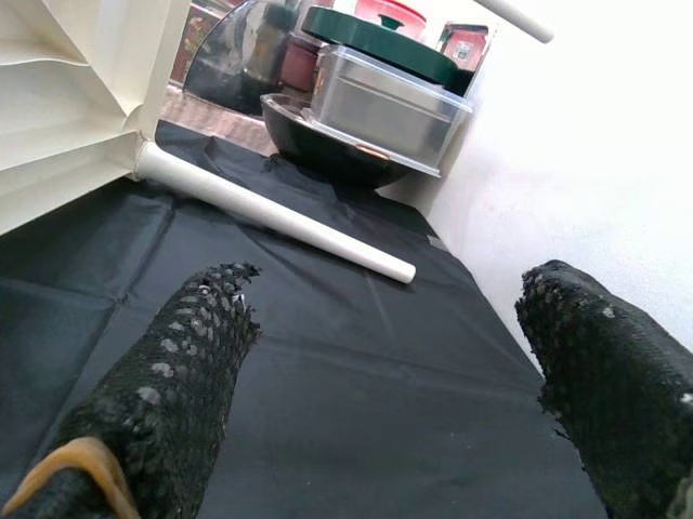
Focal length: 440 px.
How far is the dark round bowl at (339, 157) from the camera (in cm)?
89.5
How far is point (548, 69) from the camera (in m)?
0.652
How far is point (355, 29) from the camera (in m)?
0.762
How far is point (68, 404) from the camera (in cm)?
23.5
